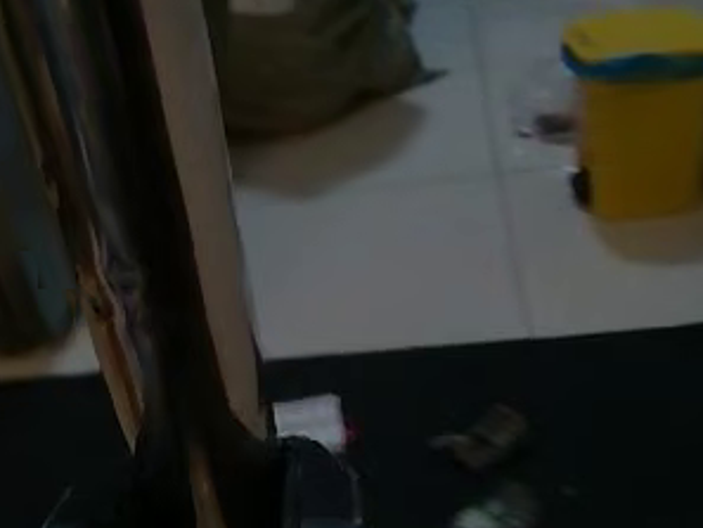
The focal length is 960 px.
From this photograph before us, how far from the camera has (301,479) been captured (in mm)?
93

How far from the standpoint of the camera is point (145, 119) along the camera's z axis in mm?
81

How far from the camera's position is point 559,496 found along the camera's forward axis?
3.048 feet

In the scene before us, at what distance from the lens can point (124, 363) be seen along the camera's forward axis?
0.089 m

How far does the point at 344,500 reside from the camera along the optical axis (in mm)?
90

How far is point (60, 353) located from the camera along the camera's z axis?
4.174ft

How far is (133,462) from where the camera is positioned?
0.094 m

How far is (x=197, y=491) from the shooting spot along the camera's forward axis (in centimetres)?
9.3

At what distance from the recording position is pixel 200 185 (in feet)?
0.280
